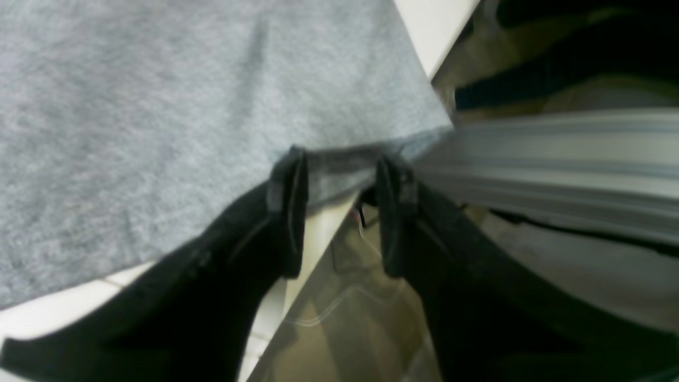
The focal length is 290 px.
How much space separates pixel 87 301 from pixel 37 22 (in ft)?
0.350

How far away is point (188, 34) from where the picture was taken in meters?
0.118

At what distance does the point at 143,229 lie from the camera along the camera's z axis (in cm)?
11.5

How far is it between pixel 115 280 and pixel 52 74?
0.081m

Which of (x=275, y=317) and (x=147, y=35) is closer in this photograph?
(x=147, y=35)

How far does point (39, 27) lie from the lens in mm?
101

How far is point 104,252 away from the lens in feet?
0.372

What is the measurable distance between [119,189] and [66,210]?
0.019 m

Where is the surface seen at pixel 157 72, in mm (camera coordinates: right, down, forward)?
(-75, -49, 114)

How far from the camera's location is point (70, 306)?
0.374ft

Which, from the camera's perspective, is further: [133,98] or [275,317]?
[275,317]

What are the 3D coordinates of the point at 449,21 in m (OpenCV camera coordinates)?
(0.067, -0.111, 0.185)

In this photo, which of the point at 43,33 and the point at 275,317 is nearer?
the point at 43,33

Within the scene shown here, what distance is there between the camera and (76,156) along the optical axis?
0.108 metres

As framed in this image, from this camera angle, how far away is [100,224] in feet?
0.368

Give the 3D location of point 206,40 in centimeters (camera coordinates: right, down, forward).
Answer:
(-5.8, -6.4, 11.9)

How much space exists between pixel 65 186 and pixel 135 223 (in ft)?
0.089

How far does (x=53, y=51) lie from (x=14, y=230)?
0.221 ft

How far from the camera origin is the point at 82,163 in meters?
0.109

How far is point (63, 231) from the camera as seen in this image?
0.356 feet
